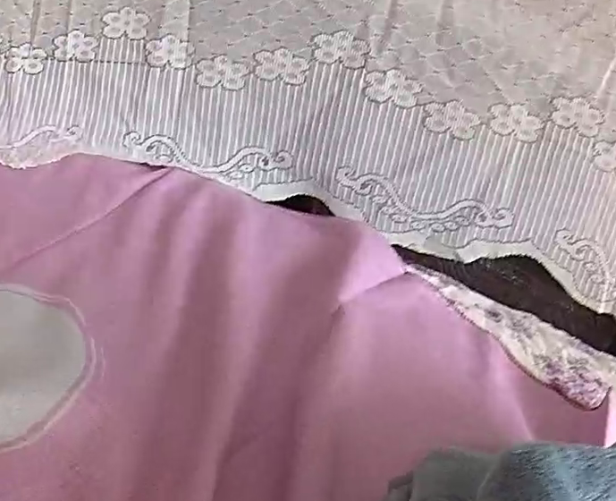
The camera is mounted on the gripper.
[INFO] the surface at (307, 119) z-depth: 54 centimetres.
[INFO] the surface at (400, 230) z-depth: 56 centimetres.
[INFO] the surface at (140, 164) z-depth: 53 centimetres.
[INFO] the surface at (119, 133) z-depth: 55 centimetres.
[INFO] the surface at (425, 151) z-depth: 53 centimetres.
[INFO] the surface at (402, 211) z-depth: 55 centimetres.
